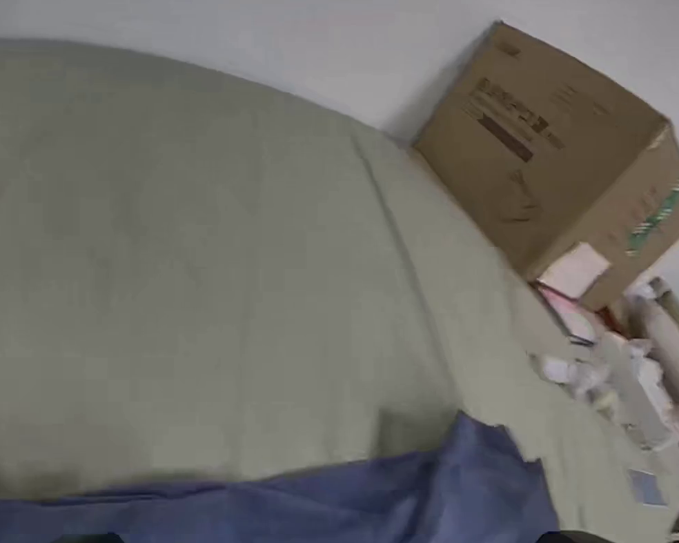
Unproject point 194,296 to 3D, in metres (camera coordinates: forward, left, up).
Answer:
(0.306, 0.117, -0.017)

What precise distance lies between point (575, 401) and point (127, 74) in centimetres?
96.7

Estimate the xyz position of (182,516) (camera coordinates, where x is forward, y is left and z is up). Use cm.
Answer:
(16.9, 8.5, -12.7)

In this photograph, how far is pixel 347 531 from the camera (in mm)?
207

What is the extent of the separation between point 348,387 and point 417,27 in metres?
1.032

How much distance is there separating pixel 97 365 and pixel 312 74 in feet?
3.154

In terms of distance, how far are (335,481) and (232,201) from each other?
32.5 centimetres

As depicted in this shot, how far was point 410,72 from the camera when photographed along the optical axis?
105.7 cm

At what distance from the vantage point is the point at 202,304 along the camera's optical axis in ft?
0.996

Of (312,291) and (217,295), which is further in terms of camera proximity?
(312,291)

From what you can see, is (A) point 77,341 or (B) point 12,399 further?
(A) point 77,341

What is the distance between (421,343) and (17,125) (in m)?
0.559

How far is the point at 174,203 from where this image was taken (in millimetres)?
386

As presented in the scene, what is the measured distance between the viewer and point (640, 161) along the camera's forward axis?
25.41 inches

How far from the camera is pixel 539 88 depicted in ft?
2.814

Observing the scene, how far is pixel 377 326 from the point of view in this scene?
15.71 inches

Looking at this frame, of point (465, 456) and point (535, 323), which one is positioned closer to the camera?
point (465, 456)

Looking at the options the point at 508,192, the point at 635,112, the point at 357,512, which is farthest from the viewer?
the point at 508,192

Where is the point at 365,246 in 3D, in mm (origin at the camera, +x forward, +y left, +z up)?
(514, -34, 33)

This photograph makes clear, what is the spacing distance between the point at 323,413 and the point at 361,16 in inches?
38.96

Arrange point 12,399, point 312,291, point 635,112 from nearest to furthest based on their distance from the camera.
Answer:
1. point 12,399
2. point 312,291
3. point 635,112

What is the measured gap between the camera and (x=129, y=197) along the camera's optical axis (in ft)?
1.178

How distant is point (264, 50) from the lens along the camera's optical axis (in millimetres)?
888
